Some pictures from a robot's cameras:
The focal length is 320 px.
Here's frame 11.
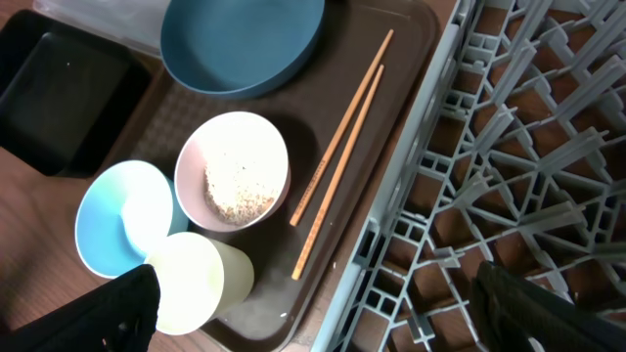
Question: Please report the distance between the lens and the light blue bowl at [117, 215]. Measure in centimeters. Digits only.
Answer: 36.9

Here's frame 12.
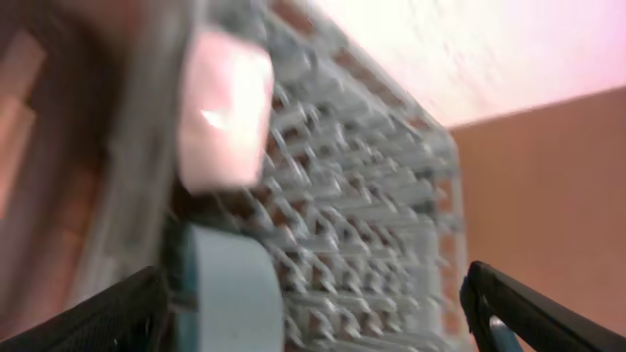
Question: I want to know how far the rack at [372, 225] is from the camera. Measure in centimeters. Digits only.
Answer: 46.7

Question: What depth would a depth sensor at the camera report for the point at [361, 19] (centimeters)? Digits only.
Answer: 46.0

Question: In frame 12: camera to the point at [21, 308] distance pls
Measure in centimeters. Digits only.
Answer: 19.2

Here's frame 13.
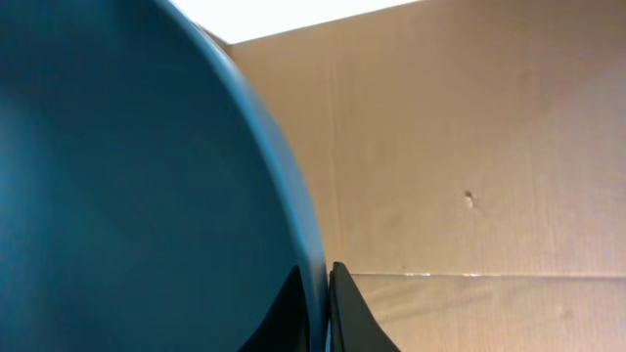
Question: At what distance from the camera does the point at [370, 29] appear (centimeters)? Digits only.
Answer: 48.0

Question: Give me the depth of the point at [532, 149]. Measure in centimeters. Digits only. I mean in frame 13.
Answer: 42.2

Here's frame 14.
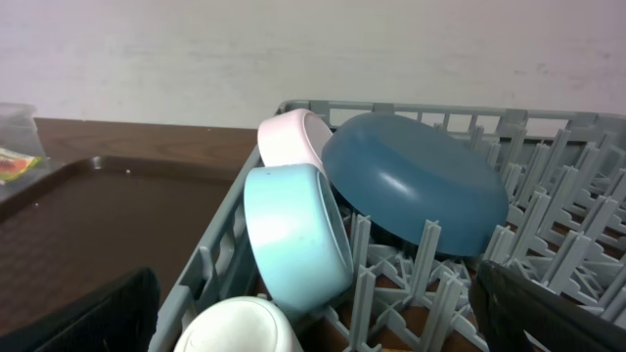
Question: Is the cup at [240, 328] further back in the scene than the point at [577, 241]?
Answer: no

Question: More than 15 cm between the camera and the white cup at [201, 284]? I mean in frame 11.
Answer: yes

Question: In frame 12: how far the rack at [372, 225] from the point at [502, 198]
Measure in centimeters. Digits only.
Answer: 34.3

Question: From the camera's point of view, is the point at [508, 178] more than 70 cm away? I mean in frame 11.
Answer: no

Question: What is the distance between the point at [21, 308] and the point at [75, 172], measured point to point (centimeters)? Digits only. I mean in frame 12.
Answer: 8.9

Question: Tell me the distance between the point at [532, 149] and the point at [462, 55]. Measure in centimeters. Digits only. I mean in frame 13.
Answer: 15.9

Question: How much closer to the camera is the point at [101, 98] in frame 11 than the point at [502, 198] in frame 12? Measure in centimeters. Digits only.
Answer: 19.6

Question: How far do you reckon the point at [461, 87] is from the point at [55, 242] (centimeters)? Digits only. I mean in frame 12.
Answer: 63.8

